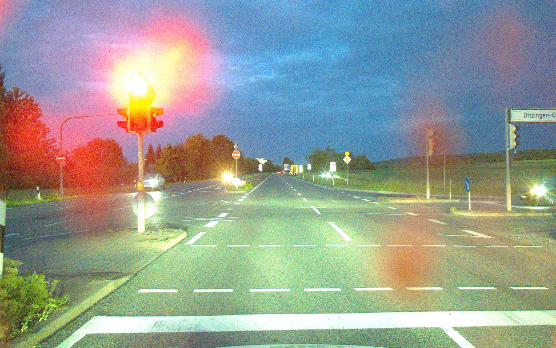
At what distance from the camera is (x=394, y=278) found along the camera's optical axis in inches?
267

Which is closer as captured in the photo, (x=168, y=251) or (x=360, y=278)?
(x=360, y=278)

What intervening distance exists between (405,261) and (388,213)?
1017 cm

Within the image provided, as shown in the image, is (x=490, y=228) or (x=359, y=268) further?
(x=490, y=228)

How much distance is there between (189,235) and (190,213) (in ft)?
21.4

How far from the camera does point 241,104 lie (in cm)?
3474

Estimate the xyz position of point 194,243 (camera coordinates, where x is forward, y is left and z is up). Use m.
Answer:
(10.00, 1.89, -1.48)

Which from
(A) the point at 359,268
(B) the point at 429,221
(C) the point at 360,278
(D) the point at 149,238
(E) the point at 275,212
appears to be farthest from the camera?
(E) the point at 275,212

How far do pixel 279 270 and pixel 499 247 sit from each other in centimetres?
533

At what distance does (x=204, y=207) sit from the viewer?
799 inches

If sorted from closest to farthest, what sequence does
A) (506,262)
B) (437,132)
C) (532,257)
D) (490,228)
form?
1. (506,262)
2. (532,257)
3. (490,228)
4. (437,132)

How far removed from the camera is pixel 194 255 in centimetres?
863

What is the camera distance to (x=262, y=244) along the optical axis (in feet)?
33.2

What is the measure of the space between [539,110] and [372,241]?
1131cm

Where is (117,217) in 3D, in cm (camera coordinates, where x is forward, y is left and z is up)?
(1664, 587, -157)

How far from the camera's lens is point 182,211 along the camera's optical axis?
1873cm

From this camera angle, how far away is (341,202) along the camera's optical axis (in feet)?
80.4

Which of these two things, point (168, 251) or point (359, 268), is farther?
point (168, 251)

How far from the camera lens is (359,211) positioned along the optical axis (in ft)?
62.1

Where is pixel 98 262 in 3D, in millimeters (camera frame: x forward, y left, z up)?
(7938, 3126, -1466)

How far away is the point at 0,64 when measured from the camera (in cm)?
3801

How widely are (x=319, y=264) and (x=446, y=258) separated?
8.22 feet

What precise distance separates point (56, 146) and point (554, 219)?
3789cm
